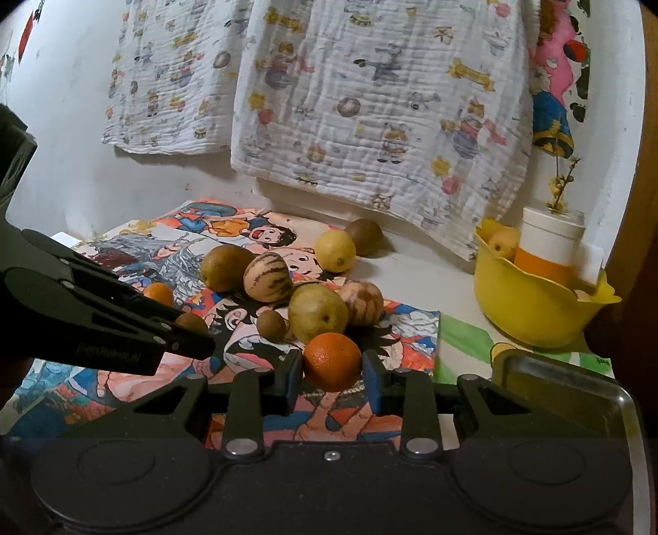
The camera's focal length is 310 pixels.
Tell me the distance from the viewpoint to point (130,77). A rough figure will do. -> 505 millimeters
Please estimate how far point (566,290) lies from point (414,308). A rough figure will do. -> 181 millimeters
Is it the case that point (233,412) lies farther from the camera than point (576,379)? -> no
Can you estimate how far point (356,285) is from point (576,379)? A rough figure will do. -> 272 millimeters
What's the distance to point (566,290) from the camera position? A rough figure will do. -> 230 millimeters
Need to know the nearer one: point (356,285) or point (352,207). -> point (356,285)
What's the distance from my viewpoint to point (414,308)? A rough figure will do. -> 358 millimeters
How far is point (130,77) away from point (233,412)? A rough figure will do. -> 842 millimeters
